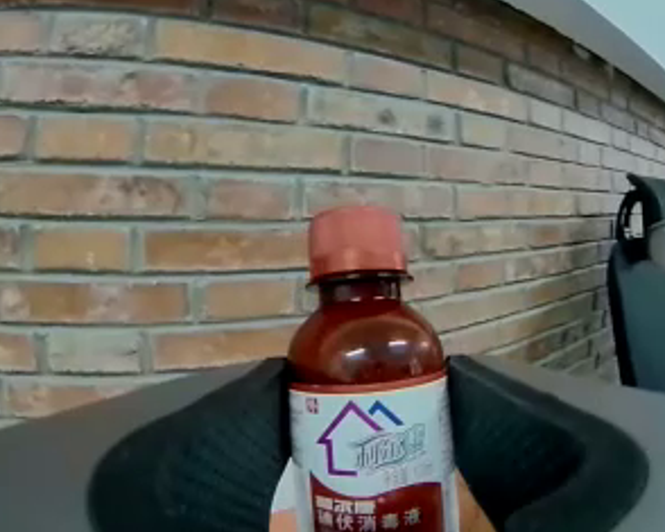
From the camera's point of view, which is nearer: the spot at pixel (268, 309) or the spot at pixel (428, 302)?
The spot at pixel (268, 309)

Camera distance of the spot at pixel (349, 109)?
39.6 cm

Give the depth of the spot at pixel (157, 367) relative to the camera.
37.1 cm

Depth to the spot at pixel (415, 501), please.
7.9 cm

